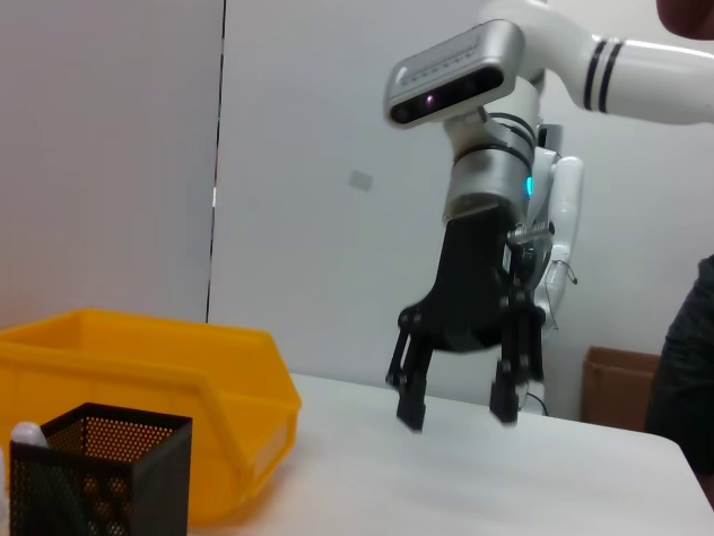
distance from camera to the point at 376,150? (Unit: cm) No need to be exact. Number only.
86
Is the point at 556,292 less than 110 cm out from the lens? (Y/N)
N
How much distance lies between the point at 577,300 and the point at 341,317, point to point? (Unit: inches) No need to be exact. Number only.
85
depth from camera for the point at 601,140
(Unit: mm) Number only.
2729
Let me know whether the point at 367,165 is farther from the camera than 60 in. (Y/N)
N
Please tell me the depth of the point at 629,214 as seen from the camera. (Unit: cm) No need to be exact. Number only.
276
